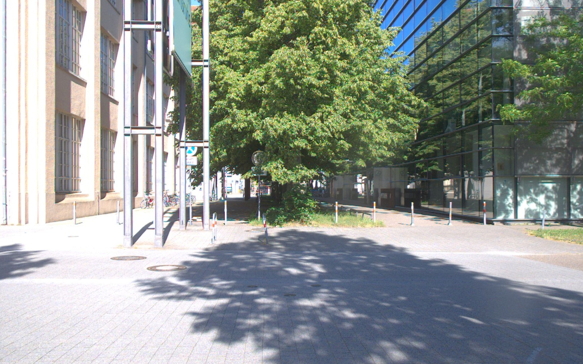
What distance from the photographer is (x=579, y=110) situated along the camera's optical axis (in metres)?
18.1

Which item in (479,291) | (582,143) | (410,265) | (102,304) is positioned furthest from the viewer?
(582,143)

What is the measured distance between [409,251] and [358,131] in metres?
6.59

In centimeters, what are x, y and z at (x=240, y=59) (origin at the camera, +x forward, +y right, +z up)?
(1905, -183, 422)

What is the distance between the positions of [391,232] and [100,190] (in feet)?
53.5

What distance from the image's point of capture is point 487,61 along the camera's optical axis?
24024 millimetres

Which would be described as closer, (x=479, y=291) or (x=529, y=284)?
(x=479, y=291)

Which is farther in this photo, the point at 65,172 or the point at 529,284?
the point at 65,172

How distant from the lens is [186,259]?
11645mm

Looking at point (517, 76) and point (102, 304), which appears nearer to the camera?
point (102, 304)

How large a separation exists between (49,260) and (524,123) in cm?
1798

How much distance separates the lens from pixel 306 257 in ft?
41.2

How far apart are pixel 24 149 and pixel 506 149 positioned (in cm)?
2000

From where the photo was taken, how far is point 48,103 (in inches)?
831

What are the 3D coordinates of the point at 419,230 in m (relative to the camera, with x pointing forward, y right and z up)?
(18.89, 4.57, -1.67)

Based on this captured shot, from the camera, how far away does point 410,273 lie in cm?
1008

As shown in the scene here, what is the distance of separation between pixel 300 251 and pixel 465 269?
4.74 m

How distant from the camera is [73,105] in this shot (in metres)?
24.8

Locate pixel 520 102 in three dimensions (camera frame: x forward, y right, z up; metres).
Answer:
(21.17, 9.21, 3.06)

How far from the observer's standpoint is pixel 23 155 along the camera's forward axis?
797 inches

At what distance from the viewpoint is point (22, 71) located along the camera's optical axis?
20.4 metres

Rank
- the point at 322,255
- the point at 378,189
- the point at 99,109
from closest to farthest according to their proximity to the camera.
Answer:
the point at 322,255
the point at 99,109
the point at 378,189

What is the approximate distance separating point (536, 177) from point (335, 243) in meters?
10.6
